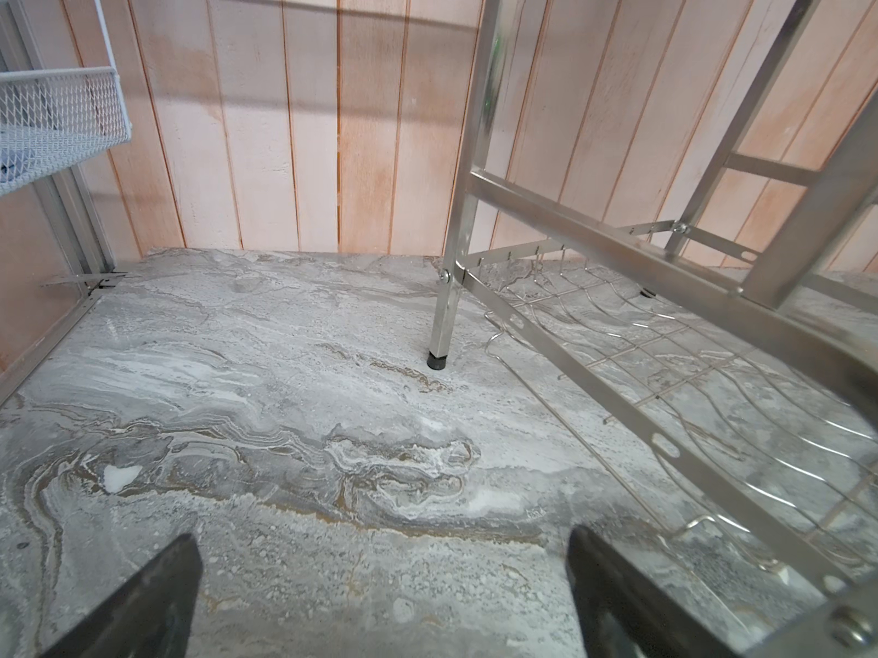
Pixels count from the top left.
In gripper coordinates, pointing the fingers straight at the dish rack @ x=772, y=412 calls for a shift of 12.5 inches right and 3.9 inches down.
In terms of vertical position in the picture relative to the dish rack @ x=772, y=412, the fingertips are further down.
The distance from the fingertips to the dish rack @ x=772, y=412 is 14.8 inches.
